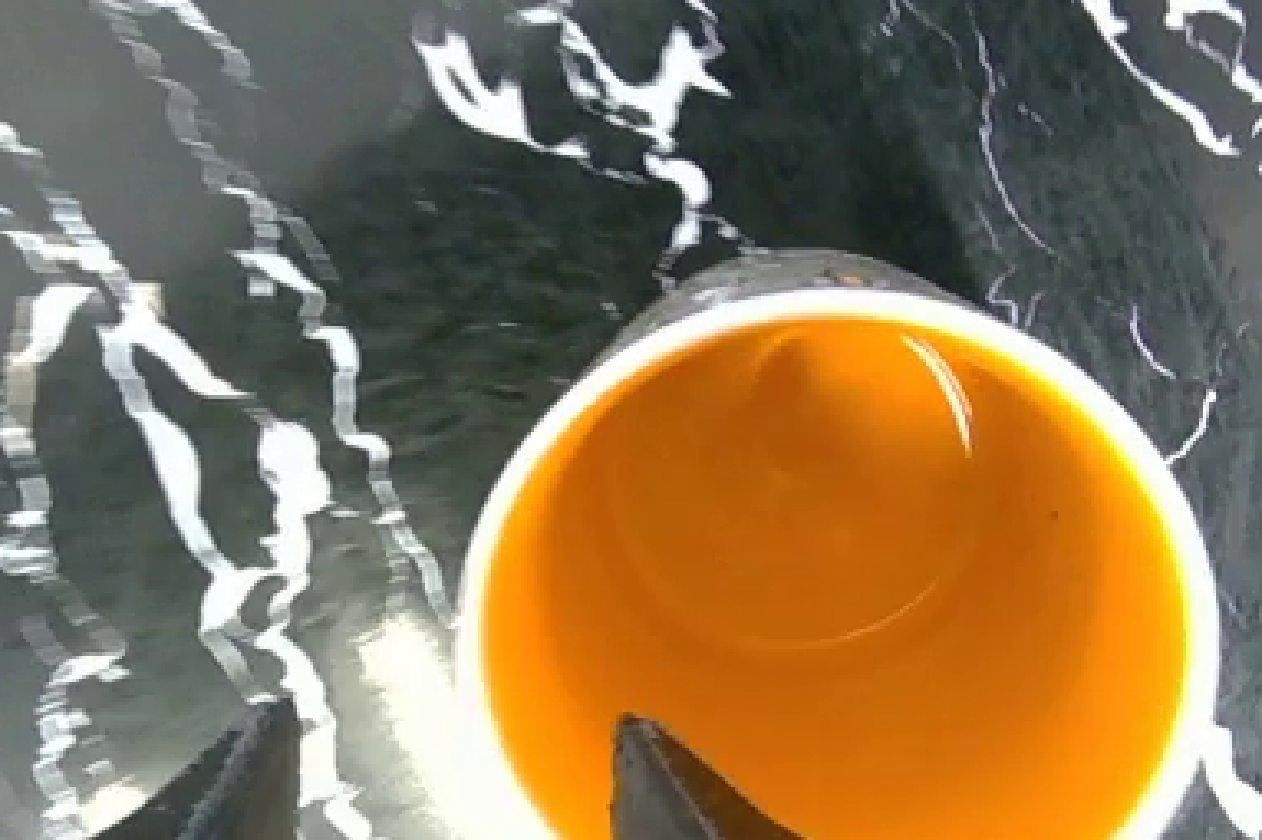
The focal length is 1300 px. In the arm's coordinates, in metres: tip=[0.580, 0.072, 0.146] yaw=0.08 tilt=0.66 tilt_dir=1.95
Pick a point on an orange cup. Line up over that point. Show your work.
Orange cup: pixel (841, 532)
Spot straight below the gripper: (481, 696)
Gap right in the image ≈ 0.050 m
Gap up in the image ≈ 0.001 m
Image right, in the arm's axes = (cos(yaw), sin(yaw)) = (cos(0.08), sin(0.08)) = (0.997, 0.080)
Image up, in the arm's axes = (-sin(yaw), cos(yaw)) = (-0.080, 0.997)
Move = gap right · image right + gap up · image up = 0.050 · (0.997, 0.080) + 0.001 · (-0.080, 0.997) = (0.050, 0.005) m
New position = tip + move = (0.580, 0.072) + (0.050, 0.005) = (0.630, 0.077) m
Length of the move = √(0.050² + 0.005²) = 0.050 m
Already lined up (within 0.02 m)? 0.050 ≥ 0.02, so no
